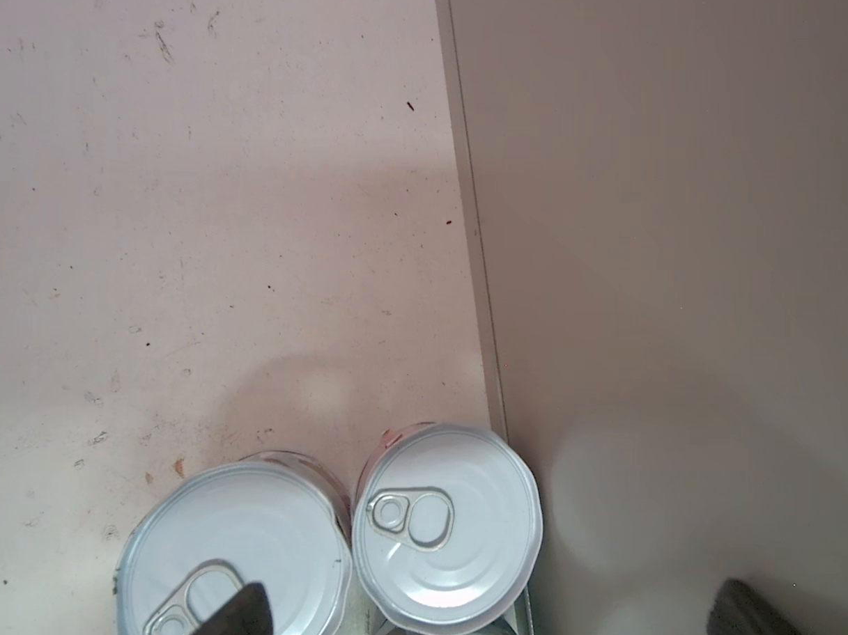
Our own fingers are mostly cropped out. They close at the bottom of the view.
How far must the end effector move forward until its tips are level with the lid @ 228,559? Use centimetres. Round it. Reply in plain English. Around 5 centimetres to go.
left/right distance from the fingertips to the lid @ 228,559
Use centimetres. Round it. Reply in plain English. Looks like 9 centimetres to the left.
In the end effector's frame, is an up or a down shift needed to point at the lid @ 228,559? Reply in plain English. Move down.
